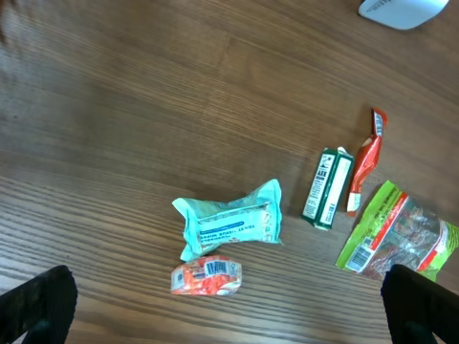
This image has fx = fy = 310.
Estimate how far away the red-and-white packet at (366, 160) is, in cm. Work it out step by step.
Physical size: about 14.7 cm
Edges: (348, 214), (383, 111)
Size in the image = sqrt((383 - 348)^2 + (214 - 111)^2) = 109 px
Distance = focal length * physical size / size in the image = 310 * 14.7 / 109 = 41.8 cm
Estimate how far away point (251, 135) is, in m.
0.38
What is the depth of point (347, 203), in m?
0.40
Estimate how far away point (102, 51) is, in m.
0.32
